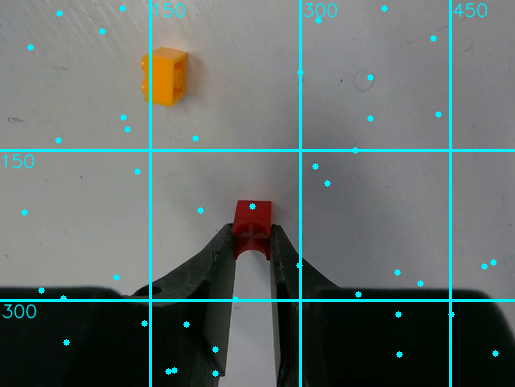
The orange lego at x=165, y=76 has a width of 15 millimetres.
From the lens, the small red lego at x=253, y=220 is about 135 millimetres away.
